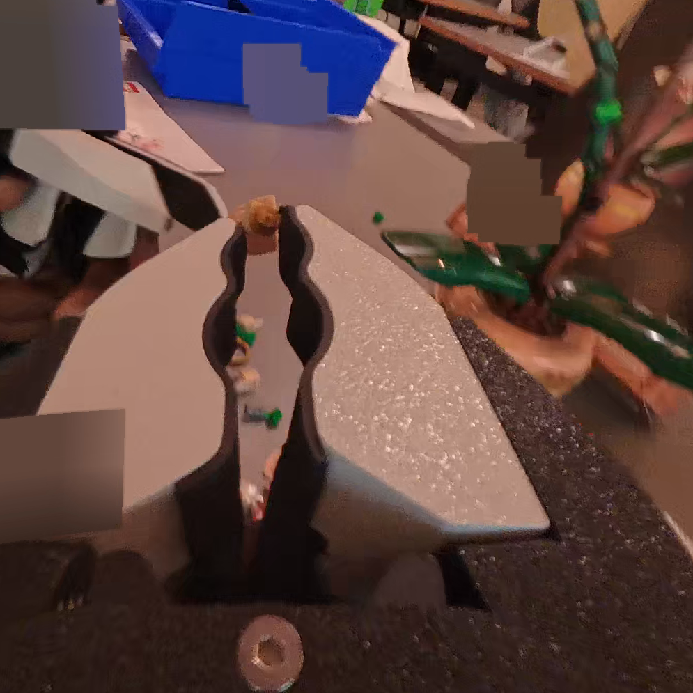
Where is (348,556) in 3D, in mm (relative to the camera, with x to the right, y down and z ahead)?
(-1, 27, 79)

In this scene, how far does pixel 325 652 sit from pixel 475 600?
0.018 meters

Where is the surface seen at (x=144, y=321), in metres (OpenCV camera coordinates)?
(-0.034, -0.005, 0.089)

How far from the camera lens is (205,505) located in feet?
0.235

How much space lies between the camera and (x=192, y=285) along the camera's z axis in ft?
0.317

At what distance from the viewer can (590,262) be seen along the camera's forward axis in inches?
15.07

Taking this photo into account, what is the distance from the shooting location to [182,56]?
52.6cm

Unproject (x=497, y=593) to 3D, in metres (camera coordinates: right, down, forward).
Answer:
(0.015, 0.024, 0.064)

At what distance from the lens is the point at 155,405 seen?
76 millimetres

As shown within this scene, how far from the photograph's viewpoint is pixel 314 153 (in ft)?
1.885

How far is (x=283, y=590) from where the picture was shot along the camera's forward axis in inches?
8.67

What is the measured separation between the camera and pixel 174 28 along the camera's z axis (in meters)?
0.497

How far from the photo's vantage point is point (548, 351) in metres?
0.279

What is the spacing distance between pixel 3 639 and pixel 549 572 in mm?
54
